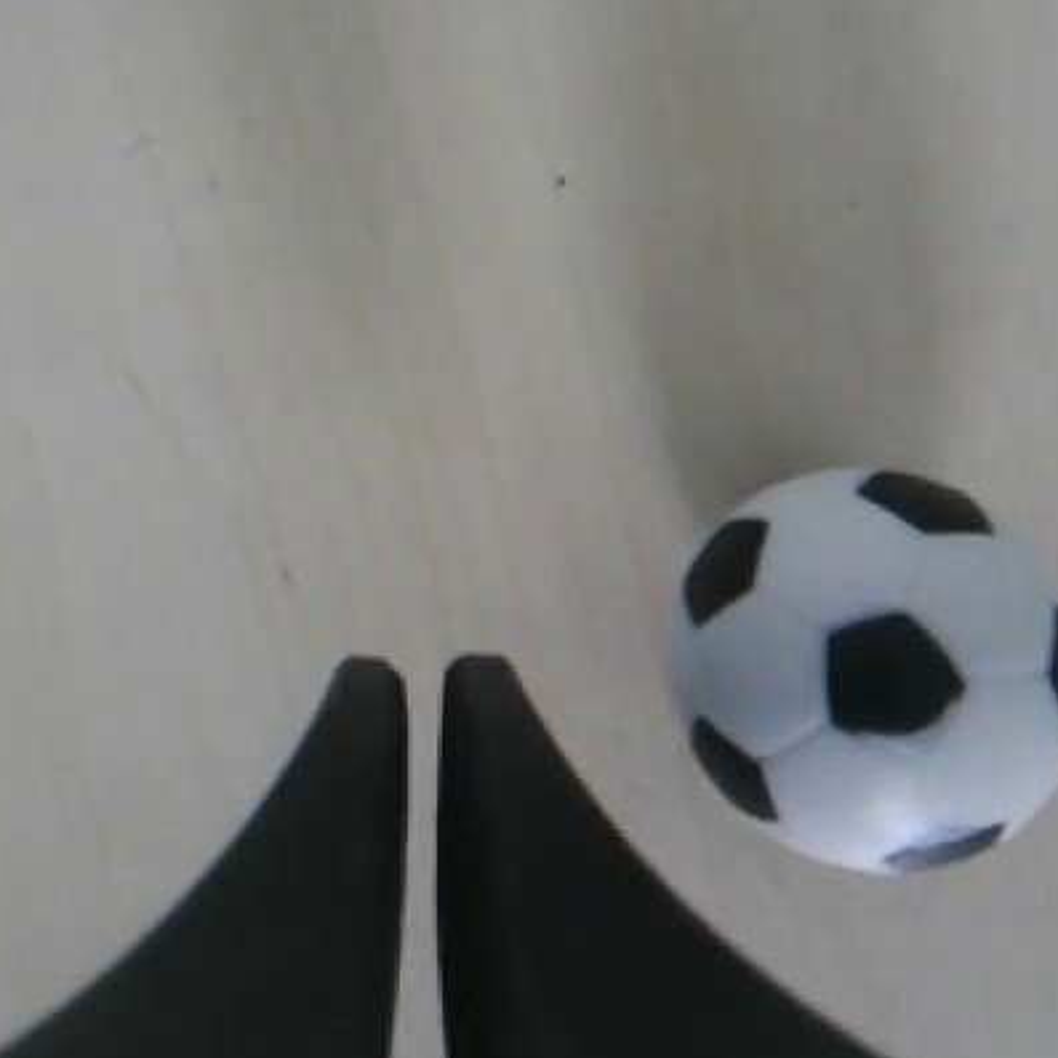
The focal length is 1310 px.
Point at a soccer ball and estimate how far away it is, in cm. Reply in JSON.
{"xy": [883, 683], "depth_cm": 10.2}
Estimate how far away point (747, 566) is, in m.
0.111
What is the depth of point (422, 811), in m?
0.104
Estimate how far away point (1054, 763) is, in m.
0.104
